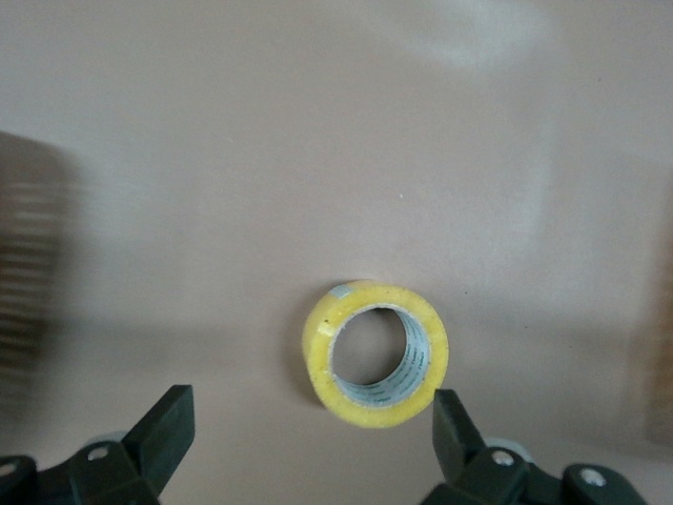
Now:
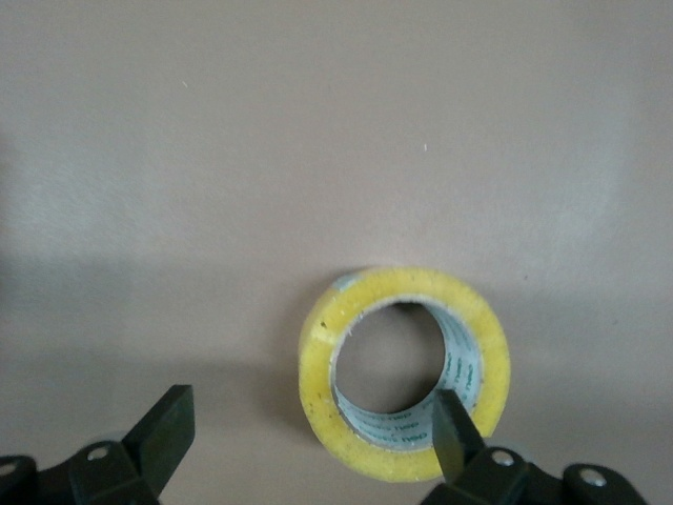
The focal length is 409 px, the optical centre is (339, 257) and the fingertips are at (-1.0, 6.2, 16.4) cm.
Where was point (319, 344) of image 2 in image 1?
[323, 334]
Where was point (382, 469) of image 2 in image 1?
[359, 419]
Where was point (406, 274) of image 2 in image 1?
[383, 289]
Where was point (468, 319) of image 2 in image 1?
[422, 321]
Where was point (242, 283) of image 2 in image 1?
[264, 287]
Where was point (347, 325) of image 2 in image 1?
[342, 322]
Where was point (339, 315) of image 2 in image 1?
[337, 315]
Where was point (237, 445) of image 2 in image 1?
[256, 402]
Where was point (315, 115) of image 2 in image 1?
[323, 168]
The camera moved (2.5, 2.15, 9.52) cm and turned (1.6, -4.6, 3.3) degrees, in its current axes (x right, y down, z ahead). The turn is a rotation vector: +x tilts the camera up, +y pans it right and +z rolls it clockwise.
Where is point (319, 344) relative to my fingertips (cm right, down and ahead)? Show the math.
Same point in image 1: (323, 334)
Lens distortion: small
Corrected for the turn = (323, 334) rotated by (-1.6, 4.6, -3.3) degrees = (361, 346)
Parallax in x = 361 - 319 = 42 px
Pixels from centre = 361 - 339 = 22 px
Depth = (focal length * move right - pixels from centre * move ahead) / parallax = (409 * 2.5 - 22 * 9.52) / 42 = (1022.5 - 209.44) / 42 = 813.06 / 42 = 19.4 cm
Right of the camera = (x - centre x) * depth / focal length = (319 - 339) * 19.4 / 409 = -0.9 cm
Down from the camera = (y - centre y) * depth / focal length = (344 - 257) * 19.4 / 409 = 4.1 cm
Offset = (right, down, depth) - fingertips = (-0.9, 4.1, 19.4) - (-1.0, 6.2, 16.4) = (0.1, -2.1, 3.0) cm
Would closing now pinch that exact spot? no
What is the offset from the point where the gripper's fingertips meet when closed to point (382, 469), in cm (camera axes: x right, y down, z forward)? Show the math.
Same point in image 1: (359, 419)
Lens distortion: small
Corrected for the turn = (359, 419) rotated by (-1.6, 4.6, -3.3) degrees = (402, 431)
Parallax in y = 431 - 469 = -38 px
Pixels from centre = 431 - 257 = 174 px
Depth = (focal length * move down - pixels from centre * move ahead) / parallax = (409 * 2.15 - 174 * 9.52) / (-38) = (879.35 - 1656.48) / (-38) = -777.13 / (-38) = 20.5 cm
Right of the camera = (x - centre x) * depth / focal length = (382 - 339) * 20.5 / 409 = 2.2 cm
Down from the camera = (y - centre y) * depth / focal length = (469 - 257) * 20.5 / 409 = 10.6 cm
Offset = (right, down, depth) - fingertips = (2.2, 10.6, 20.5) - (-1.0, 6.2, 16.4) = (3.2, 4.4, 4.1) cm
Would closing now pinch that exact spot? no
